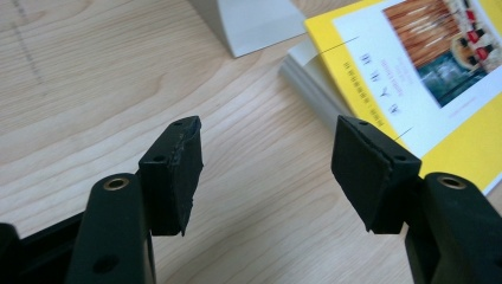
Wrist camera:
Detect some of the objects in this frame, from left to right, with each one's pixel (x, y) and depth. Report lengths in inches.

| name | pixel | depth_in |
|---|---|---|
| gray metal bookend | [244, 26] | 8.4 |
| yellow and white book | [428, 73] | 7.1 |

